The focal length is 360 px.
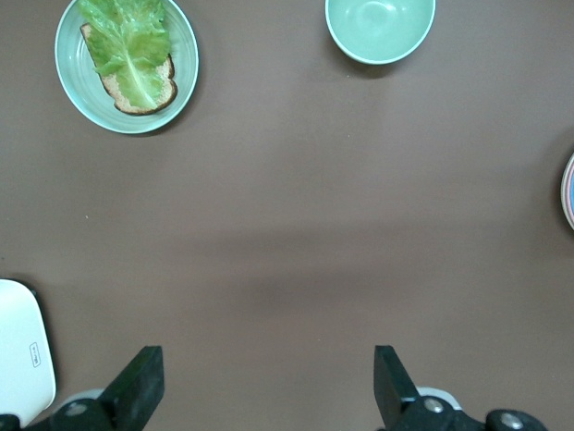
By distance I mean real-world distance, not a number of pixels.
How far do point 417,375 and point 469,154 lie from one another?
353mm

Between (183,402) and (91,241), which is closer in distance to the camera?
(91,241)

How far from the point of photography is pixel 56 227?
56.1 cm

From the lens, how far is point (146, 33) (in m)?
0.476

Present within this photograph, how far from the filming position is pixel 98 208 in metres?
0.553

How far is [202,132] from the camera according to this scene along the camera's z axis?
0.525 meters

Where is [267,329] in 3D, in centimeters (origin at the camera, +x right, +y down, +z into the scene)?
(-3.1, 18.1, 56.8)

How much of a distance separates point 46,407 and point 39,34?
1.898 ft

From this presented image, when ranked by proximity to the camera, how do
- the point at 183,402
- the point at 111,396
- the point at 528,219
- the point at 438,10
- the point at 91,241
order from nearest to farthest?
the point at 111,396
the point at 438,10
the point at 528,219
the point at 91,241
the point at 183,402

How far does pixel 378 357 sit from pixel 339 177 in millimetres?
402

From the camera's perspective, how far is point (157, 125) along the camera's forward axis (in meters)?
0.508

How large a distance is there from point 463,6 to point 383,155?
0.223 m

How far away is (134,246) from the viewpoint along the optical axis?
1.835 ft

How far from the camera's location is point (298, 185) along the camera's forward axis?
1.735 feet

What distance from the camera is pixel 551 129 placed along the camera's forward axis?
0.496 m

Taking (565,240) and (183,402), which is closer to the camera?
(565,240)

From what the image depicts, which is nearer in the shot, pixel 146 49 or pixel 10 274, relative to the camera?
pixel 146 49

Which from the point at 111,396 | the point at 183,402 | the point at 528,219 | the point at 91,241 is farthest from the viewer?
the point at 183,402

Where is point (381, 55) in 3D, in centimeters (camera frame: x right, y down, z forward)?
(12.7, -21.5, 47.9)

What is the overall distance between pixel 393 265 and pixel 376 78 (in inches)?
10.79

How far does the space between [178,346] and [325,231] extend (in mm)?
304

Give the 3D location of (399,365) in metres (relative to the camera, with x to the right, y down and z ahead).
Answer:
(0.041, 0.055, 0.129)

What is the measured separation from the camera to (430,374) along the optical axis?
565 millimetres
